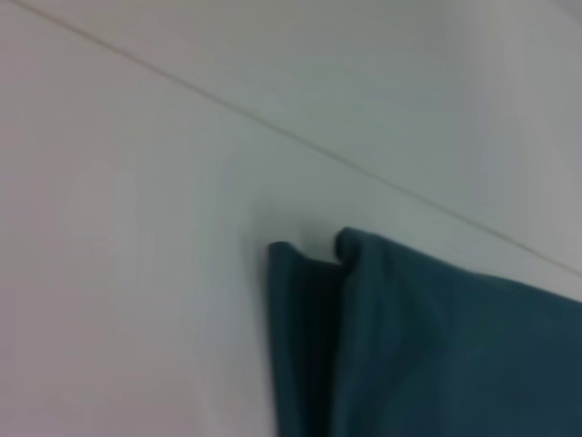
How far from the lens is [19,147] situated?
229mm

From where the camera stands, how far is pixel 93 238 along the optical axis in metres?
0.227

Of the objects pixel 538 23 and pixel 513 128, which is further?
pixel 538 23

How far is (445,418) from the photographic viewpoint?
28.0cm

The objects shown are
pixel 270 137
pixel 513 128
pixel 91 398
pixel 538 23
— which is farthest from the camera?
pixel 538 23

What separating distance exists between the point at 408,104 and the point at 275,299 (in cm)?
24.5

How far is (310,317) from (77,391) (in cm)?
10.9

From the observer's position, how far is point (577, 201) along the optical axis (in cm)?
53.1

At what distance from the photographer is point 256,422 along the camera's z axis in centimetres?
22.7

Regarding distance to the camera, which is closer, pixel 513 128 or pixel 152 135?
pixel 152 135

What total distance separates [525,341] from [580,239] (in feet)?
0.589

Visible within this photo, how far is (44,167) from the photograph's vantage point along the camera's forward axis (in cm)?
23.1

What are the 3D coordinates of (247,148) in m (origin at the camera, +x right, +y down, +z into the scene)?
(-0.021, -0.041, 0.307)

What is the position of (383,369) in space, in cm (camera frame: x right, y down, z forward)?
(4.8, 7.1, 27.1)

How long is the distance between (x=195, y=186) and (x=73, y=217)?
0.064 meters

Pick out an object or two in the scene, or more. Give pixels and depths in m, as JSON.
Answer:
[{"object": "table", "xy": [117, 255], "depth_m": 0.229}]

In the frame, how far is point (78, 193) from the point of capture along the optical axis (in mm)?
234

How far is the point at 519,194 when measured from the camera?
0.468 m
